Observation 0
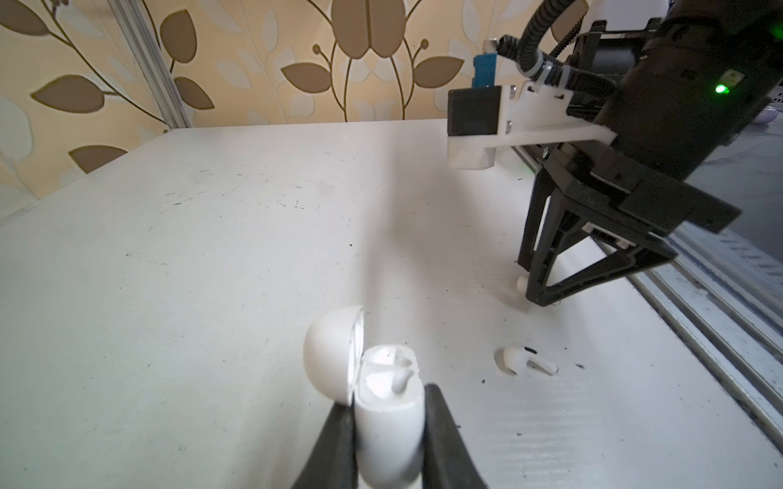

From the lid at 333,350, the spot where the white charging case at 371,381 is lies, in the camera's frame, 1.2 cm right, 0.7 cm down and 0.4 cm back.
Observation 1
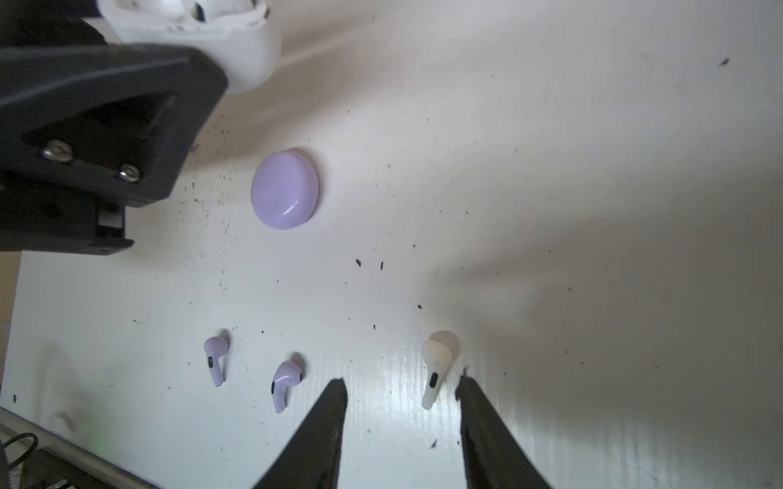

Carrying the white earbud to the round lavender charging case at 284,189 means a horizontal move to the left in the frame.
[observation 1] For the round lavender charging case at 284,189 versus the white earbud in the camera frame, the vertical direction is up.
